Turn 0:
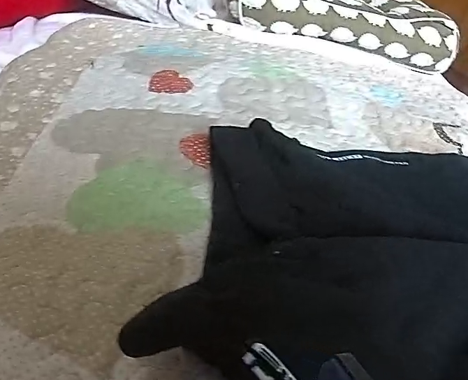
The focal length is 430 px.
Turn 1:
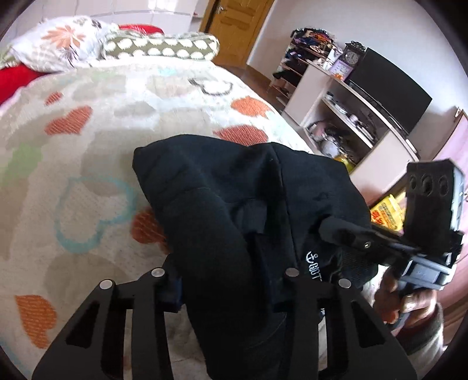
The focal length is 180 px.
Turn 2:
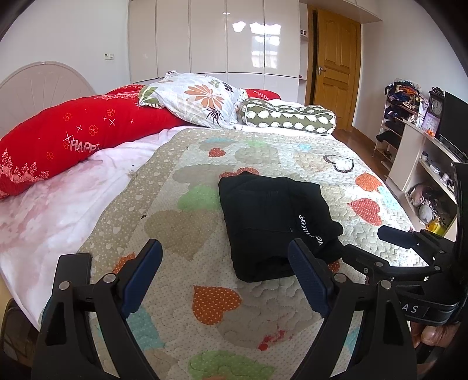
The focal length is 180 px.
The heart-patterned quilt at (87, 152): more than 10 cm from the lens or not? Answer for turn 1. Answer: yes
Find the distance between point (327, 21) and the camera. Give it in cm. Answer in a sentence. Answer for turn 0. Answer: Point (327, 21) is at a depth of 64.6 cm.
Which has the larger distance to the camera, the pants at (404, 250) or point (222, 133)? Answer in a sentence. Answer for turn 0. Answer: As for the pants at (404, 250) and point (222, 133), the farther away is point (222, 133).
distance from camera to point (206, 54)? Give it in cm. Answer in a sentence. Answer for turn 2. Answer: Point (206, 54) is at a depth of 162.5 cm.
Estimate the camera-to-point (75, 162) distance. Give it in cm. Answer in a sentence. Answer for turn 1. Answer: The distance from the camera to point (75, 162) is 16.1 cm.
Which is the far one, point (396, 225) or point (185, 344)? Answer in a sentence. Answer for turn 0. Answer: Of point (396, 225) and point (185, 344), the camera is farther from point (396, 225).
